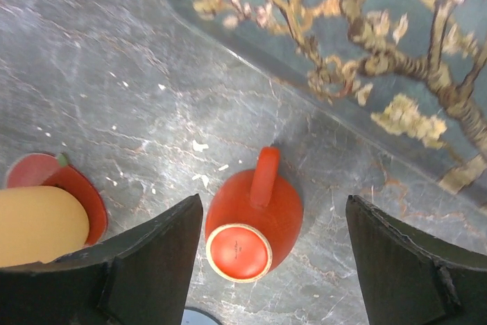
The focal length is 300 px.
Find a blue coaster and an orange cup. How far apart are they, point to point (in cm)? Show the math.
Blue coaster: at (193, 317), depth ~ 25.1 cm
Orange cup: at (254, 215), depth ~ 16.5 cm
Gap across the image ~ 11.6 cm
Depth gap = 25.1 - 16.5 = 8.6 cm
Distance = sqrt(gap across the image**2 + depth gap**2) = sqrt(11.6**2 + 8.6**2) = 14.4 cm
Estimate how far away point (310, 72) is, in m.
0.183
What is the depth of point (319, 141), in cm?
19.7
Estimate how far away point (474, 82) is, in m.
0.170
